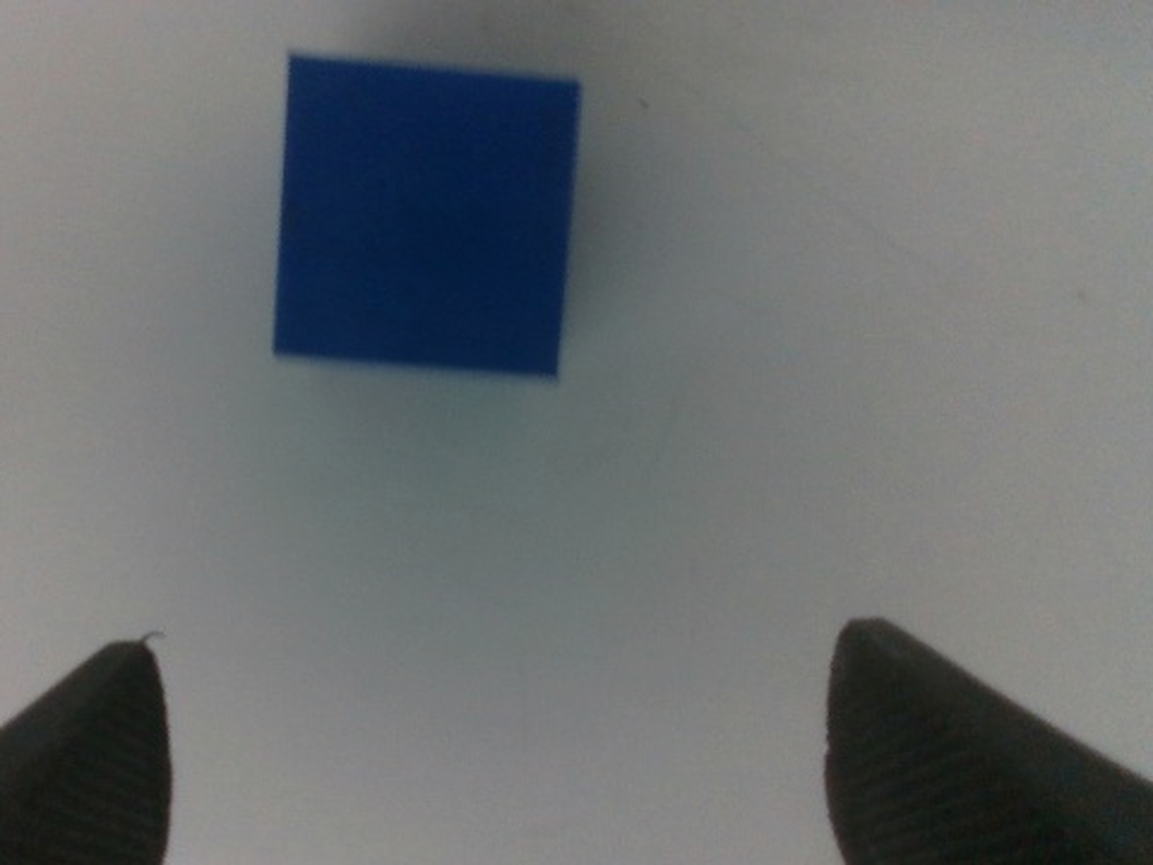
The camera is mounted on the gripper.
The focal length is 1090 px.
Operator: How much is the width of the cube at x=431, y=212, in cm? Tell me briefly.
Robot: The width of the cube at x=431, y=212 is 4.8 centimeters.
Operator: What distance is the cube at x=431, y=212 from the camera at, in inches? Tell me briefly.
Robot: The camera sees the cube at x=431, y=212 at a depth of 7.0 inches.
